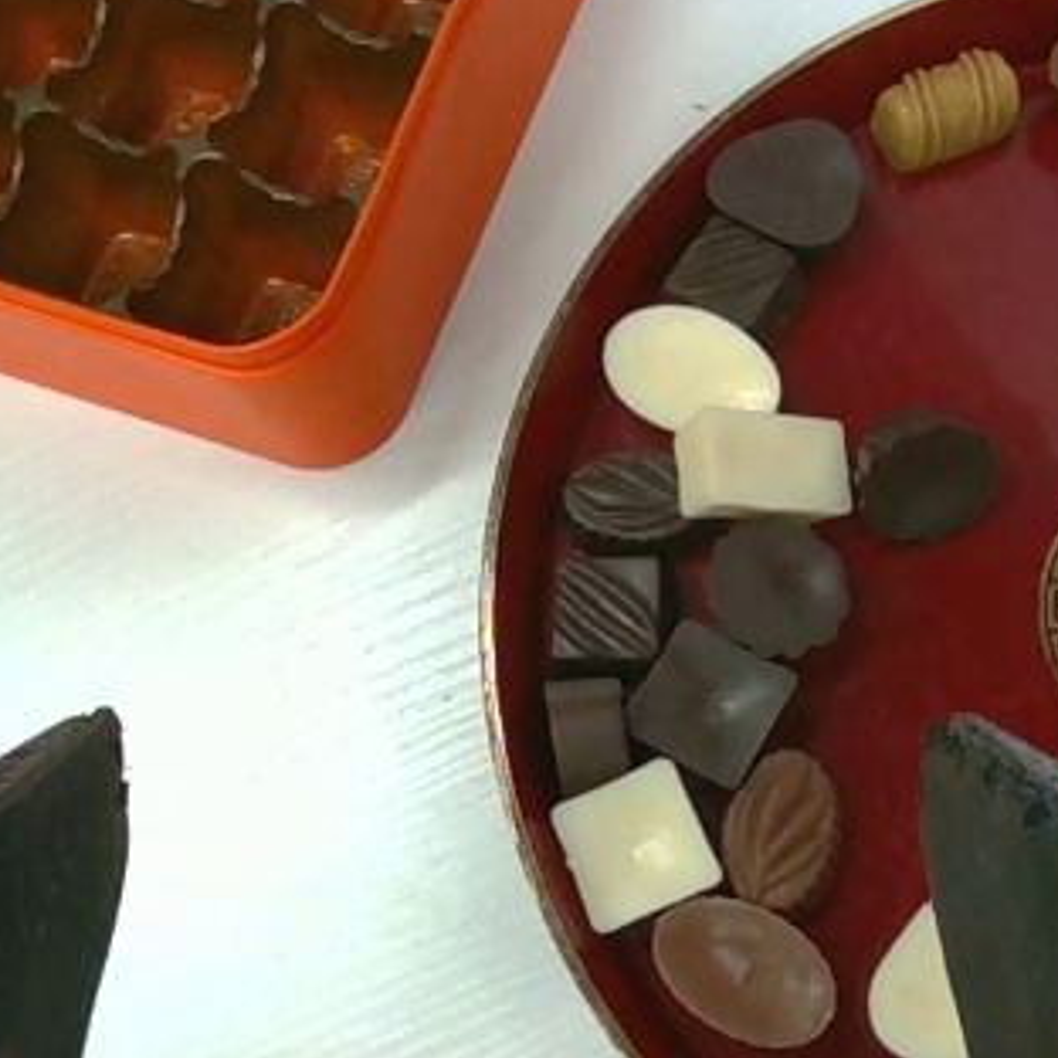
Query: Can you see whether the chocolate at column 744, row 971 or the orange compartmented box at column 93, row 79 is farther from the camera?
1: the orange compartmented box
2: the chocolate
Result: 1
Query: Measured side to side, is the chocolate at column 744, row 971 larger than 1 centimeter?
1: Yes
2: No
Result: 1
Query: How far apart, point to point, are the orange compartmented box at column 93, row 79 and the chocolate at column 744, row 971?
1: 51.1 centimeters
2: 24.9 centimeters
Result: 2
